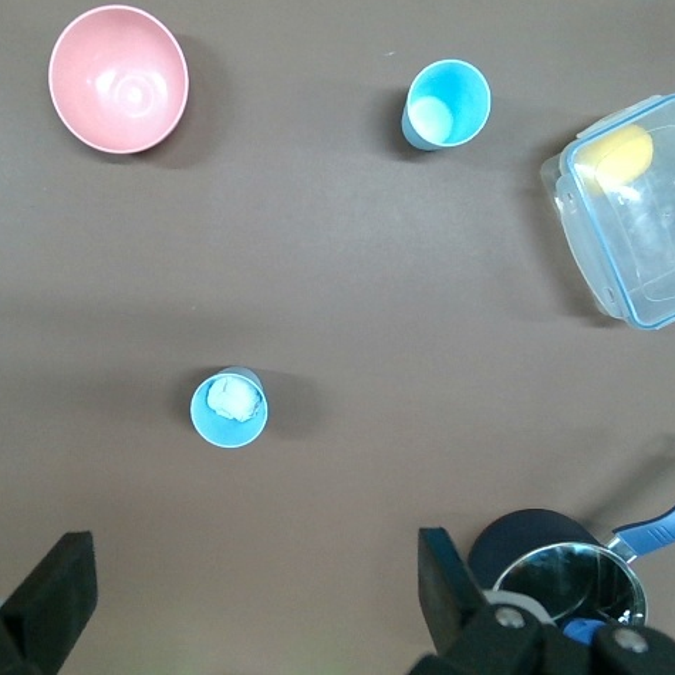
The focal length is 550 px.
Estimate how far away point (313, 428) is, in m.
0.629
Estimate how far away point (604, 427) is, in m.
0.624
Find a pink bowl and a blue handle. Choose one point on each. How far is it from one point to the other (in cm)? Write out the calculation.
Pink bowl: pixel (118, 81), depth ≈ 56.6 cm
Blue handle: pixel (647, 536), depth ≈ 55.8 cm
Offset across the image ≈ 71.9 cm
Depth offset = 56.6 - 55.8 = 0.8 cm
Distance = √(offset across the image² + depth offset²) = √(71.9² + 0.8²) = 71.9 cm
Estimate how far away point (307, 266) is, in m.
0.601
